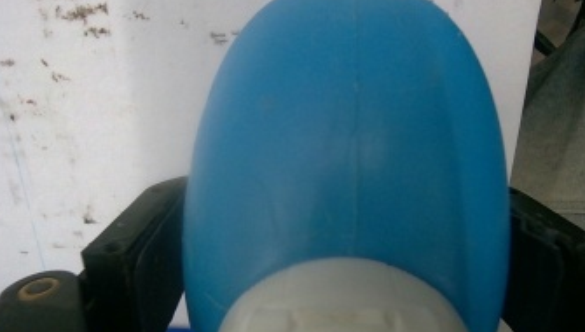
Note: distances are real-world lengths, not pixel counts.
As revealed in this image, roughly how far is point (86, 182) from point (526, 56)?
0.859 ft

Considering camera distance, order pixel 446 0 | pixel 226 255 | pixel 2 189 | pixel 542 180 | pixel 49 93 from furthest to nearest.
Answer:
pixel 542 180 → pixel 2 189 → pixel 49 93 → pixel 446 0 → pixel 226 255

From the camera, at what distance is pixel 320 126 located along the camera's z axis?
0.231 feet

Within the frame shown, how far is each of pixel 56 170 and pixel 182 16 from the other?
126 mm

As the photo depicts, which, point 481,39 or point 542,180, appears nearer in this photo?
point 481,39

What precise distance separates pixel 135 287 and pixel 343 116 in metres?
0.050

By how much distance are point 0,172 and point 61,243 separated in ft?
0.193

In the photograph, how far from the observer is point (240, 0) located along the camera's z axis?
198 mm

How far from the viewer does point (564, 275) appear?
69mm

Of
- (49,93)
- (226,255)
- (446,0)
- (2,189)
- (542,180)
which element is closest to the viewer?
(226,255)

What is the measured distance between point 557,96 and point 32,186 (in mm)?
408

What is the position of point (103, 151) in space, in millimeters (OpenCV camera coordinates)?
(-115, -9, 229)

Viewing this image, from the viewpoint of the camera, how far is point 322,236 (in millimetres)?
66

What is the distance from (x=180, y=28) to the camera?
0.672 feet

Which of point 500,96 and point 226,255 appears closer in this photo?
point 226,255

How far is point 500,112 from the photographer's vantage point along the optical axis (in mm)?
205

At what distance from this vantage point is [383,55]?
7.5cm

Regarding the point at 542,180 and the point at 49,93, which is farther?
the point at 542,180

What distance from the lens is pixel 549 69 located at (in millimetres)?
345

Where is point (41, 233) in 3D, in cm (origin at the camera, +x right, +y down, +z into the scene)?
(-16.8, 4.5, 25.0)

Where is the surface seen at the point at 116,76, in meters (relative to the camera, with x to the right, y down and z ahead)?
(-0.100, -0.051, 0.215)

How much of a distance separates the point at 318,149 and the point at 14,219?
0.263 meters

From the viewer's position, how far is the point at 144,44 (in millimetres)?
209
